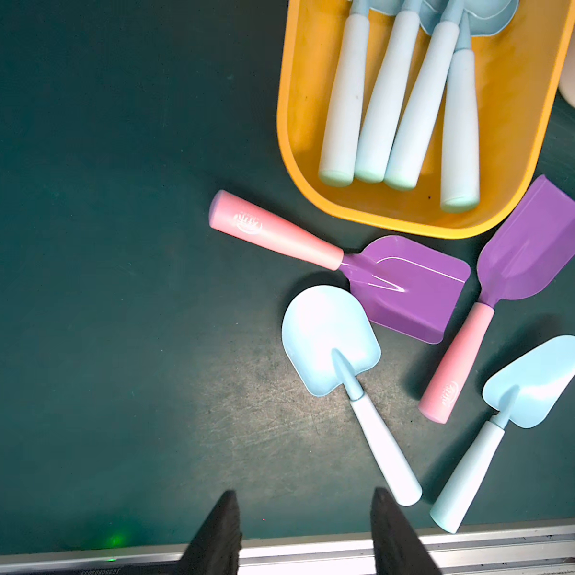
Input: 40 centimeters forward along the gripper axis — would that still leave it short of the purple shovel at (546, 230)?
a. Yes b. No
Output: b.
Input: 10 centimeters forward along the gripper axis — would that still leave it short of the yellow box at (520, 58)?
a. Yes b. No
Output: a.
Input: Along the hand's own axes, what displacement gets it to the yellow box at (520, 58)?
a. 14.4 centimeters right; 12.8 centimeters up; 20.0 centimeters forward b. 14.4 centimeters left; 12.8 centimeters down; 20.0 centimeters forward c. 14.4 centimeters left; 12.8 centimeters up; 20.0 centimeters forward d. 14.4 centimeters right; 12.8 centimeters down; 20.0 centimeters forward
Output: a.
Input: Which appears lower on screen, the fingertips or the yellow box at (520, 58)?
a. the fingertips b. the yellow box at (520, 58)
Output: a.
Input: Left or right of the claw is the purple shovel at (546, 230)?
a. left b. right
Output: b.
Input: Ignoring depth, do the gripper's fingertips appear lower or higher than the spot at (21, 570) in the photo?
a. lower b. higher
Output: b.
